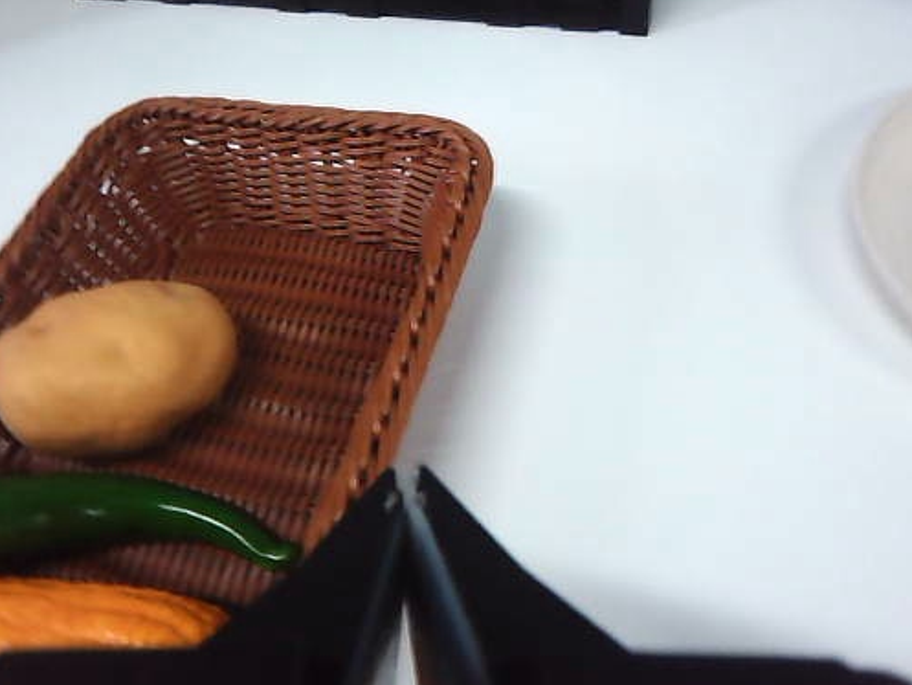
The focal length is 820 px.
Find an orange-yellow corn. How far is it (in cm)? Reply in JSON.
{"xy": [35, 617], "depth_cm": 25.2}
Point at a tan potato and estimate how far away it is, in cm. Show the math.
Location: (111, 364)
Endpoints: (94, 288), (130, 448)
Apparent size = √((130 − 94)² + (448 − 288)²) = 164 px
True size ≈ 6.2 cm
Depth = focal length × true size / apparent size = 820 × 6.2 / 164 = 31.0 cm
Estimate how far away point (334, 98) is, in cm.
49.2
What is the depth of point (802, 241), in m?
0.38
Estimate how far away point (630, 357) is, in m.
0.35
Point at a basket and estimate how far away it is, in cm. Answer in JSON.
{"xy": [338, 202], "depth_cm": 38.8}
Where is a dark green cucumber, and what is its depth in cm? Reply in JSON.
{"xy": [24, 520], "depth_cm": 28.4}
